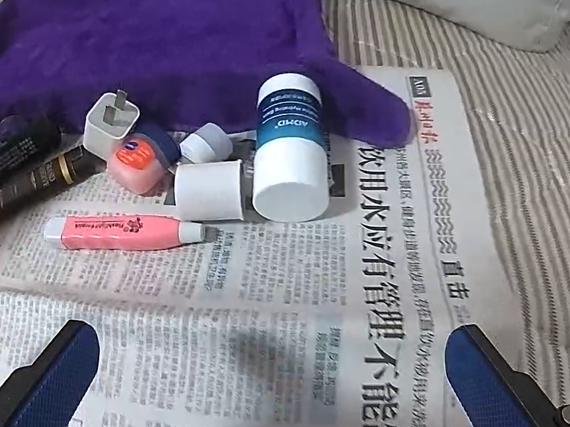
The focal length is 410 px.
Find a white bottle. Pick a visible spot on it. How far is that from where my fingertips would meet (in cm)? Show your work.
Where the fingertips would meet: at (276, 320), depth ~ 12.9 cm
White bottle: at (292, 190), depth ~ 18.1 cm
Forward = object depth - fingertip depth = 18.1 - 12.9 = 5.2 cm
Right of the fingertips ~ 0.7 cm
Down from the fingertips ~ -4.5 cm
Total distance = sqrt(forward**2 + right**2 + down**2) = sqrt(5.2**2 + 0.7**2 + (-4.5)**2) = 6.9 cm
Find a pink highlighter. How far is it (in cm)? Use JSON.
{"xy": [79, 231], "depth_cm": 19.2}
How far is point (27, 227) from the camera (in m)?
0.208
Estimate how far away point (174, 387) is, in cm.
15.5
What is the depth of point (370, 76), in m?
0.261
